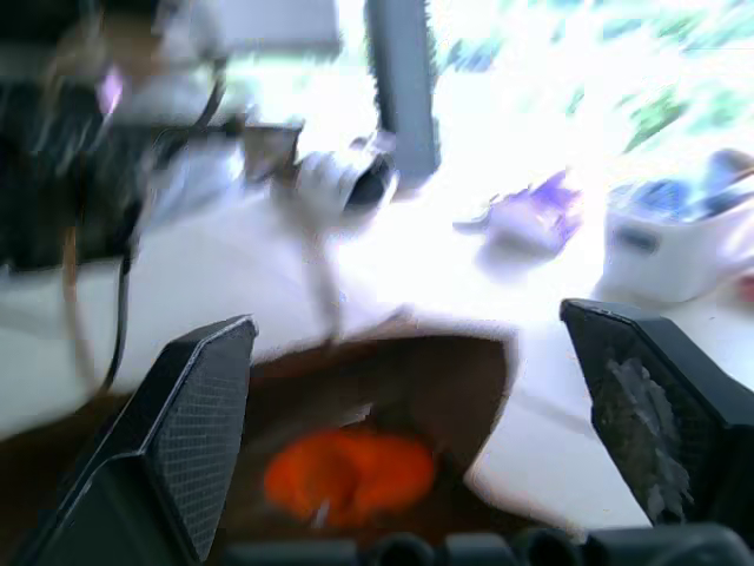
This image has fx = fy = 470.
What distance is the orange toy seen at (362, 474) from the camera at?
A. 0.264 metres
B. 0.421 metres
A.
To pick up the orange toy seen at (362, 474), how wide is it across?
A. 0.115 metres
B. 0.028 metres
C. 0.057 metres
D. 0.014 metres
C.
